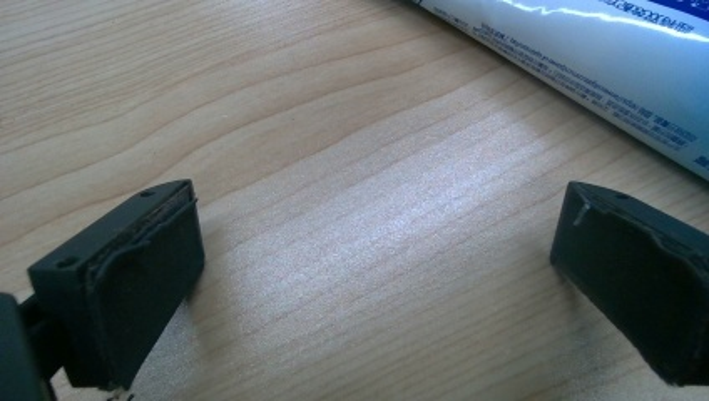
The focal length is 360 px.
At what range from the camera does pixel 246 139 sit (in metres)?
0.113

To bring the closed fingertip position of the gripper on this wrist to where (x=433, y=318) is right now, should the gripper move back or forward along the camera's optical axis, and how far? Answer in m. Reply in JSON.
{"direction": "back", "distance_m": 0.017}

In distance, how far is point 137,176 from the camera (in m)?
0.107

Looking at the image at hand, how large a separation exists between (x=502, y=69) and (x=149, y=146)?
119mm

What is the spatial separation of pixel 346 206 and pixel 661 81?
90 millimetres

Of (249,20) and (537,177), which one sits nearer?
(537,177)

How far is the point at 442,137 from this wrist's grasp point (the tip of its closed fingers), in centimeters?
2.8

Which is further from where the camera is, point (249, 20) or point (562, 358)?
point (249, 20)

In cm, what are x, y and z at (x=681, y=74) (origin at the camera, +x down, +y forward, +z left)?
(-3.2, 9.3, -8.4)

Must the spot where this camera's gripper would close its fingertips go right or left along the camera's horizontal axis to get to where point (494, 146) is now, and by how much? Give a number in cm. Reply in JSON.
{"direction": "right", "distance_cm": 3.4}

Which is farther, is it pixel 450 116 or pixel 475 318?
pixel 450 116

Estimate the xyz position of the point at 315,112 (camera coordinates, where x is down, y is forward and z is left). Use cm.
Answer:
(-2.8, 11.7, 1.3)

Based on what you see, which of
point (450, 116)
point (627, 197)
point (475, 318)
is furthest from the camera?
point (450, 116)

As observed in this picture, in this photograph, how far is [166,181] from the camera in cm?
10.7

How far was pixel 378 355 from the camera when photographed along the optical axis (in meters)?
0.091

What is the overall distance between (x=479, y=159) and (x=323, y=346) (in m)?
0.071

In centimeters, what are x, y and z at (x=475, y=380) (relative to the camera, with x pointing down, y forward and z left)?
(4.4, 8.9, -3.0)

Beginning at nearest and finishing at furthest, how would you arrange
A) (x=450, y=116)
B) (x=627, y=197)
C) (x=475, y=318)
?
(x=627, y=197)
(x=475, y=318)
(x=450, y=116)

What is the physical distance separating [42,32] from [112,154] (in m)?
0.061

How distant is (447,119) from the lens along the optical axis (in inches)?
4.61

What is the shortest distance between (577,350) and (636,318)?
3.7 centimetres

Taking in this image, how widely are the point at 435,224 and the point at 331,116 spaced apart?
0.155 ft

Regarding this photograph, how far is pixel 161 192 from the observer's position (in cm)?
7.8

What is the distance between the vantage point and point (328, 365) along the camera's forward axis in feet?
0.293

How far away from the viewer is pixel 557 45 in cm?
10.7

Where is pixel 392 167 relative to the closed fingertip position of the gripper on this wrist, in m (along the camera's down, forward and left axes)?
(-0.012, -0.002, -0.001)

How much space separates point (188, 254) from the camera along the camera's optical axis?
8.1 centimetres
